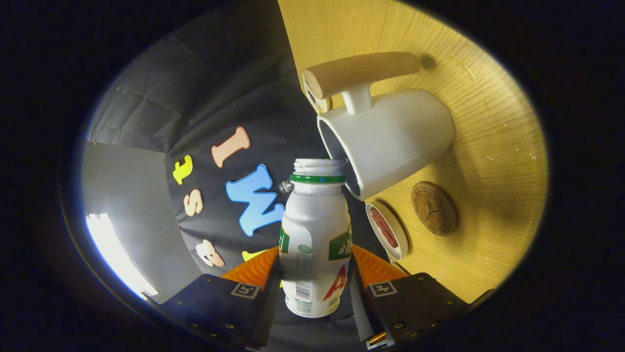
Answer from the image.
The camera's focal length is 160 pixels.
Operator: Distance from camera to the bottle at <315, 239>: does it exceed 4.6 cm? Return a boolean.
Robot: true
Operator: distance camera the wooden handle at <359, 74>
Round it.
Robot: 7 cm
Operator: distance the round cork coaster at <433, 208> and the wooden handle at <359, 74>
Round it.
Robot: 22 cm
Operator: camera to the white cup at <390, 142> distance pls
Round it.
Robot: 10 cm
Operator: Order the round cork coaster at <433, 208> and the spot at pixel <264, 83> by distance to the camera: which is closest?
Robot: the round cork coaster at <433, 208>
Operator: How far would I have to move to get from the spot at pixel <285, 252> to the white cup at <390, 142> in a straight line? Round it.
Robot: 12 cm
